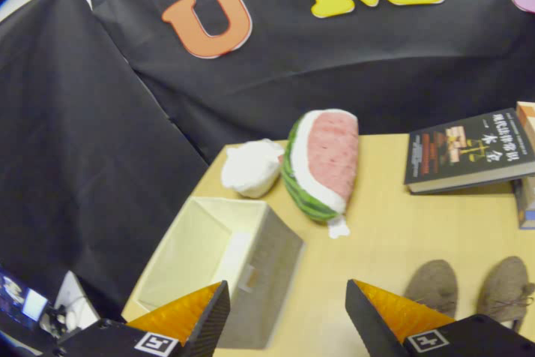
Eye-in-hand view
**What's the actual width across the watermelon-slice plush located at 321,155? Report lengths in metres. Digits only.**
0.141

